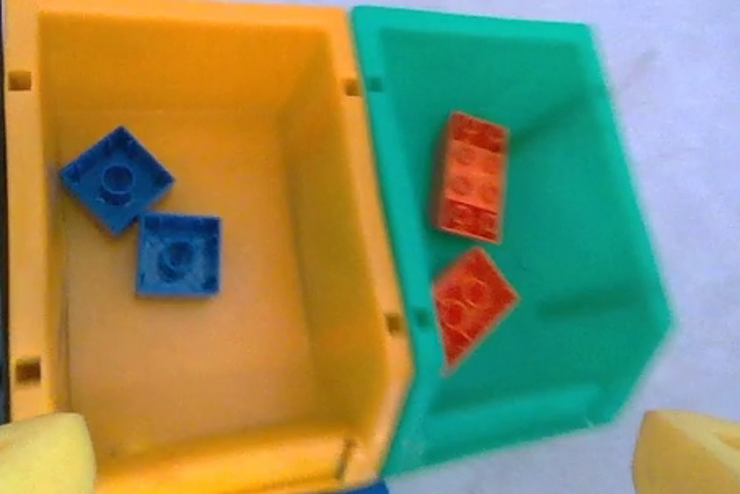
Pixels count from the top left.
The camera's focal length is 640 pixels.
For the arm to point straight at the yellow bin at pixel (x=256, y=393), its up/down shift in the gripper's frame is 11.8 centimetres down.
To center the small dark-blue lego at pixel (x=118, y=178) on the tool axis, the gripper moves 9.7 centimetres left and 3.2 centimetres down.
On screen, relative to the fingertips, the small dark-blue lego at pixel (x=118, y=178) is higher.
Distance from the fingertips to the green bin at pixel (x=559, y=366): 24.5 centimetres.
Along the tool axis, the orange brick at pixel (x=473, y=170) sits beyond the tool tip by 22.4 centimetres.
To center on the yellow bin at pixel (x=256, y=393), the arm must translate left.
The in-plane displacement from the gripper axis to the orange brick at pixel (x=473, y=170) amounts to 5.7 centimetres right and 5.2 centimetres down.
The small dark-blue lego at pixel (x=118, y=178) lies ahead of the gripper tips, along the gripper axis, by 16.9 centimetres.
